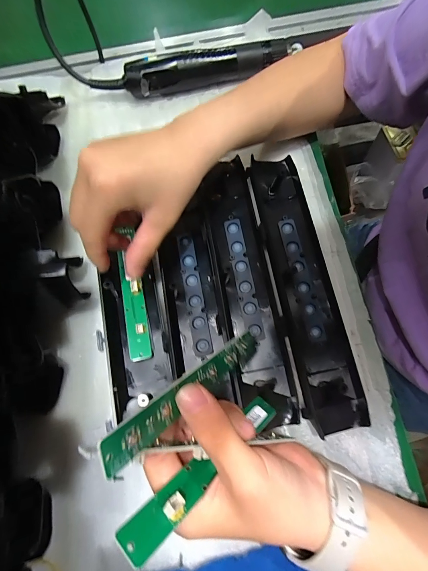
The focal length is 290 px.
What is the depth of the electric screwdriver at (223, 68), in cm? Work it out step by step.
Opposite edges: (122, 81), (302, 47)
True size across the view ≈ 22.7 cm
Size in the image = √((302 − 122)² + (81 − 47)²) = 183 px
Depth = focal length × true size / size in the image = 290 × 22.7 / 183 = 36.0 cm
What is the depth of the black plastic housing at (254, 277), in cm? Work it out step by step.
Opposite edges: (219, 164), (275, 429)
True size across the view ≈ 25.9 cm
Size in the image = √((275 − 219)² + (429 − 164)²) = 271 px
Depth = focal length × true size / size in the image = 290 × 25.9 / 271 = 27.7 cm
